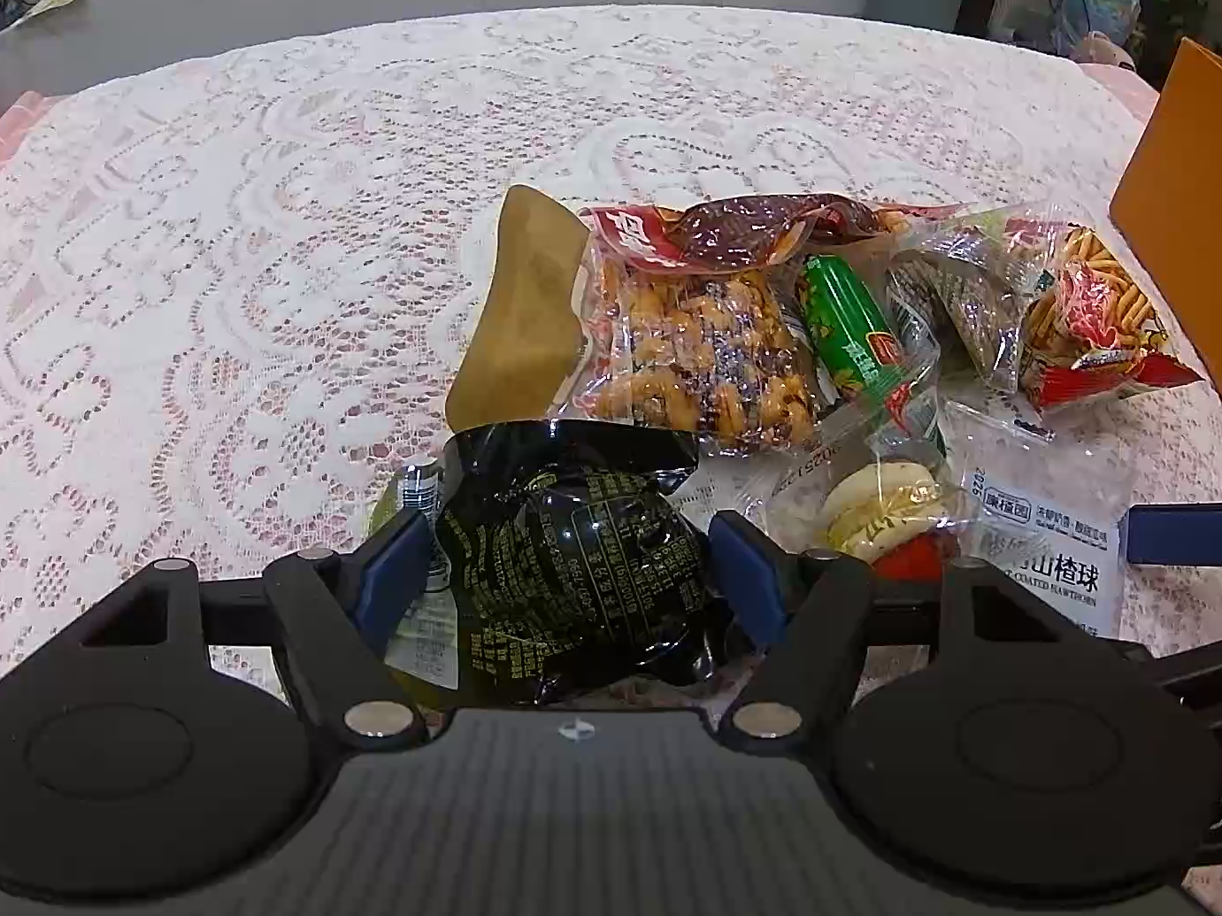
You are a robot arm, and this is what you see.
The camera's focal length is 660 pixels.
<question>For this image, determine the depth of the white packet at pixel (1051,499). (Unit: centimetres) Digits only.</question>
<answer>16.6</answer>
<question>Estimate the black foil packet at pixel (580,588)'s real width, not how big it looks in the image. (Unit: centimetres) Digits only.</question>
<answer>5.6</answer>
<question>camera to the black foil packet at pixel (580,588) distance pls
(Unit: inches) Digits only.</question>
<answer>5.1</answer>
